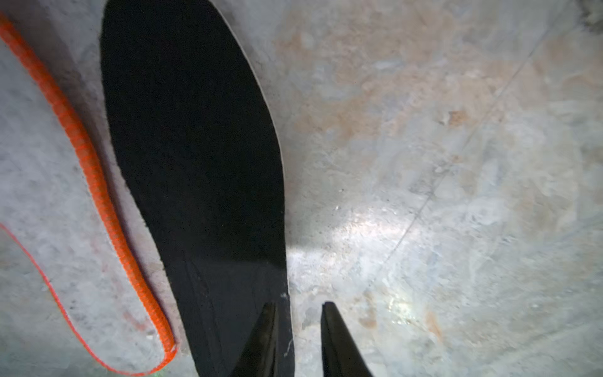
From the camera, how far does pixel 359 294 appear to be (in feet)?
0.435

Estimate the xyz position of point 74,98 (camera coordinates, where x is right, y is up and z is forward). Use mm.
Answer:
(-106, 42, 100)

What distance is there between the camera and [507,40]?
9.0 cm

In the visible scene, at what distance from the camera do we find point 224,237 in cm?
11.6

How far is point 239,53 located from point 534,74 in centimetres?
13.0

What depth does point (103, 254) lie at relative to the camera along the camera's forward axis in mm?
121

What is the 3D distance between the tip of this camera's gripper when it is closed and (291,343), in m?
0.061

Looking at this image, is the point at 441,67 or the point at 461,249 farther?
the point at 461,249

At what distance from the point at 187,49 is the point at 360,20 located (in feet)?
0.243

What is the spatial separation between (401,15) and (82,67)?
14.3 cm

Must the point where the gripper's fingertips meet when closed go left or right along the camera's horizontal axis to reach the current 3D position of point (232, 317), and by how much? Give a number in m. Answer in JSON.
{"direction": "left", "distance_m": 0.041}

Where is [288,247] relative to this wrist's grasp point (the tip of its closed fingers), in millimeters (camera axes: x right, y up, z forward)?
(-6, 20, 28)

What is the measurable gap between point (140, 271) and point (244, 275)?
0.066m

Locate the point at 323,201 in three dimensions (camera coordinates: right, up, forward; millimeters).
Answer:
(14, -5, 114)

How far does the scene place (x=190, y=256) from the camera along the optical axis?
0.394ft

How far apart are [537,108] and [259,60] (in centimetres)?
13.0

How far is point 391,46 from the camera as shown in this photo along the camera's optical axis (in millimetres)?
91

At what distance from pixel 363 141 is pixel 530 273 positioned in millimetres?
128

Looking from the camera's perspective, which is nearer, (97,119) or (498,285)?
(97,119)

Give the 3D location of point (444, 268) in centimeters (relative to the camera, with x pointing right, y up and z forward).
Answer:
(8.8, -4.3, 12.5)

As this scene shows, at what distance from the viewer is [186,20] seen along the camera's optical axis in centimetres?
8.6

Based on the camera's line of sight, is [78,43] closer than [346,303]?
Yes

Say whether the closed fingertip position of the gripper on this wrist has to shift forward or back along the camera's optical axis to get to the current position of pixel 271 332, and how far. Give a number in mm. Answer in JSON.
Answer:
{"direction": "back", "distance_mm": 18}

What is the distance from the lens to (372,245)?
0.399 ft

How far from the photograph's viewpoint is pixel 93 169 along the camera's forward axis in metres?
0.104
